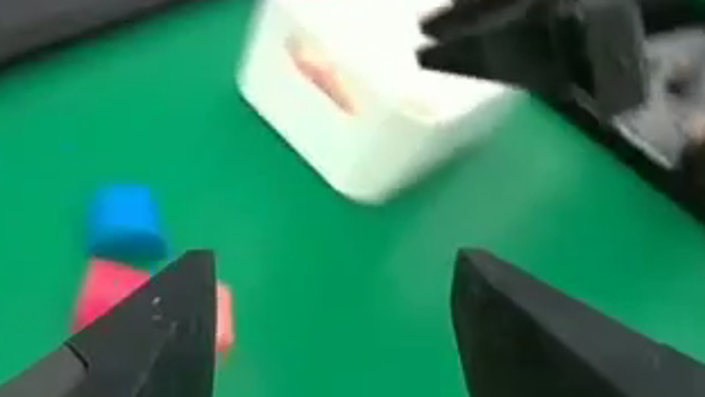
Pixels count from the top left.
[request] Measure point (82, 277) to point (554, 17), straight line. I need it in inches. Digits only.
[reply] 9.6
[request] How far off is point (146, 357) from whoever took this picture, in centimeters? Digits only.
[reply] 7.0
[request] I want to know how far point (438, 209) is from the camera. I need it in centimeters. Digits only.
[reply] 47.7
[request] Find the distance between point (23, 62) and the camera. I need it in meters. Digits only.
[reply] 0.399
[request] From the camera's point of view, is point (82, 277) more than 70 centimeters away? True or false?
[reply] false
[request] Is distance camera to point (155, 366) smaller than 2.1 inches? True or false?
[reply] false
